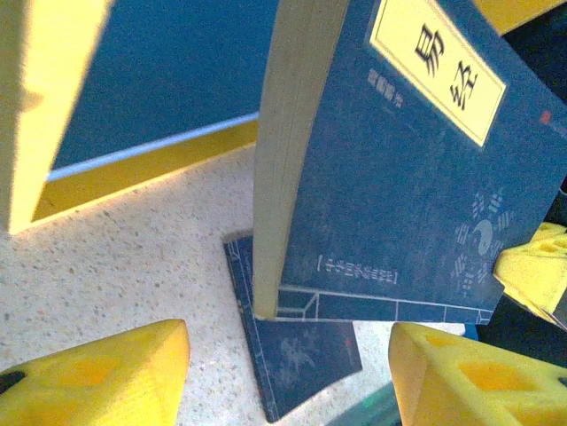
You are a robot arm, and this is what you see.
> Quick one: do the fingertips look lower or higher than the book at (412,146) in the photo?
Lower.
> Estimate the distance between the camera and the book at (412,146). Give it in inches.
About 4.9 in.
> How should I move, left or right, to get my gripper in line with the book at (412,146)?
Right.
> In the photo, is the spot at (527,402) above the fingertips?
No.
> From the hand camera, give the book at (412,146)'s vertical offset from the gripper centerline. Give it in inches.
1.5 in up.
